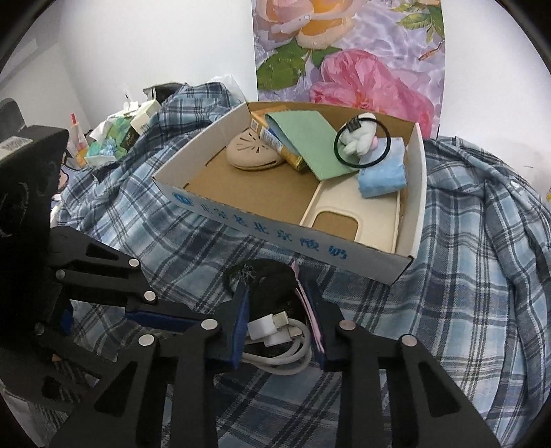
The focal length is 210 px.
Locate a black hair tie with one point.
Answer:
(265, 275)

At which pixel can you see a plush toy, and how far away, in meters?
(357, 139), 0.168 meters

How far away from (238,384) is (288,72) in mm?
367

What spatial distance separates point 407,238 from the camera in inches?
4.35

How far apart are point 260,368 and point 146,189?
27.6cm

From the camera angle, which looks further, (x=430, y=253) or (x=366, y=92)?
(x=366, y=92)

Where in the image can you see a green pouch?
[303,145]

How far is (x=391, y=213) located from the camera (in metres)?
0.152

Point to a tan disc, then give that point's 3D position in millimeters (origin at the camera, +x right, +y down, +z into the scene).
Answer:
(251, 153), at (-26, -82, 217)

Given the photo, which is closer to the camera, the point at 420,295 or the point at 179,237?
the point at 420,295

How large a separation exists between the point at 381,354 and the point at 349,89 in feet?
0.935

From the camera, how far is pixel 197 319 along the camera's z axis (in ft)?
0.348

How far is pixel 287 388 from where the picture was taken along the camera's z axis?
0.094 meters

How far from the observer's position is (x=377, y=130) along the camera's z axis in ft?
0.671

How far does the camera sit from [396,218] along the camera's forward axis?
144mm

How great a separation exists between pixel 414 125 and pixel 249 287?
0.747 feet

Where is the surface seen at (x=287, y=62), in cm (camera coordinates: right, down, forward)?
(1.8, -25.3, 24.4)

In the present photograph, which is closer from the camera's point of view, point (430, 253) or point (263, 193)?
point (430, 253)

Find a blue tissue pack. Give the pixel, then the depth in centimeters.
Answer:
(382, 172), 14.5 centimeters

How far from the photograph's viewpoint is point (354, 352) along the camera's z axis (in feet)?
0.200

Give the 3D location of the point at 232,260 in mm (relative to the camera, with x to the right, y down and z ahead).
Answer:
(-33, 23, 159)

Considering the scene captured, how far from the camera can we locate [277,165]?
217mm
